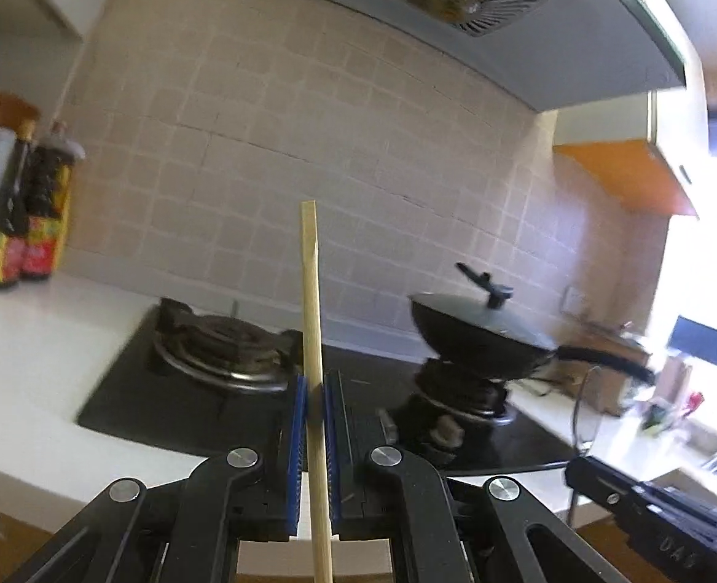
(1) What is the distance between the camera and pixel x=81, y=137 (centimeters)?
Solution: approx. 56.8 cm
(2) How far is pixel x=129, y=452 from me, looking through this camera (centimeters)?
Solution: approx. 24.2 cm
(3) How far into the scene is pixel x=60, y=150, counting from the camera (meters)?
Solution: approx. 0.463 m
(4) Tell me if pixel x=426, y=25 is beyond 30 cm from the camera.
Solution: yes
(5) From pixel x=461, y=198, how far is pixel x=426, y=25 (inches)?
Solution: approx. 16.9 in
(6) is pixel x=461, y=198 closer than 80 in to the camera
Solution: yes
